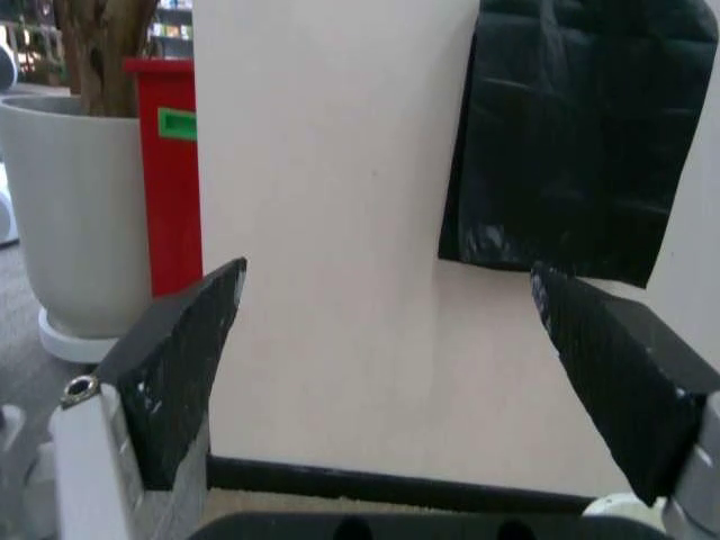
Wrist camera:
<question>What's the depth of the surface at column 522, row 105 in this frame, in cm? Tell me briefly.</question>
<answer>I'd say 48.7 cm.</answer>
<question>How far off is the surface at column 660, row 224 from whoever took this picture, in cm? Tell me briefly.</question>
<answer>Its depth is about 49.6 cm.</answer>
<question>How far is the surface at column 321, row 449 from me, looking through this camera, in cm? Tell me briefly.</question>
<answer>About 70.8 cm from the camera.</answer>
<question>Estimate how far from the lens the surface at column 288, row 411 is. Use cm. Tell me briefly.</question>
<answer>I'd estimate 68.5 cm.</answer>
